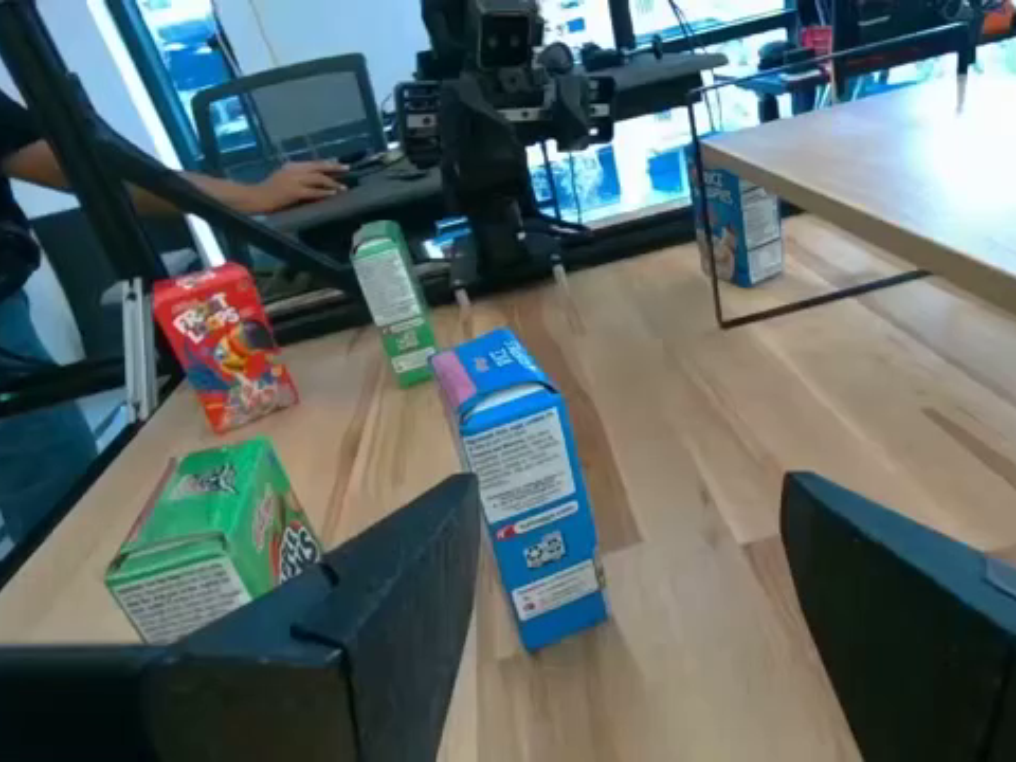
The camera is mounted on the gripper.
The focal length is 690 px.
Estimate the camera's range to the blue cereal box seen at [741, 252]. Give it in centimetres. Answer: 59 cm
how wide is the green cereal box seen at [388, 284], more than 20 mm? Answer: Yes
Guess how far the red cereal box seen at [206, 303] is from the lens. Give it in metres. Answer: 0.55 m
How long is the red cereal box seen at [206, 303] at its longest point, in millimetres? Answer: 129 mm
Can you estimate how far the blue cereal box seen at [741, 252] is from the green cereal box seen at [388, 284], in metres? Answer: 0.30 m
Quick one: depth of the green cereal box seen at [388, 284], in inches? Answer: 21 in
